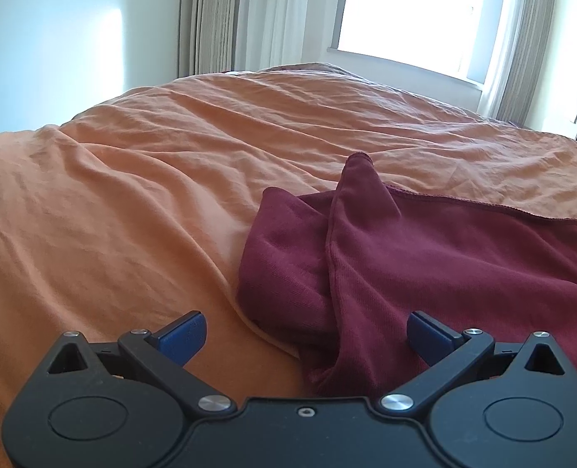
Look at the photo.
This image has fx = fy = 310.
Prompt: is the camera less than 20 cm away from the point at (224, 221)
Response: no

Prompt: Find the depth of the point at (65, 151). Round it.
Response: 27 cm

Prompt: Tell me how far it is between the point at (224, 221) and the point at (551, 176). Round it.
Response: 70 cm

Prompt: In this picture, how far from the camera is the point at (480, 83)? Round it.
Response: 223 cm

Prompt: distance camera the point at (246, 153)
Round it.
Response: 38 cm

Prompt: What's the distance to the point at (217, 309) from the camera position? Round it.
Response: 18 cm

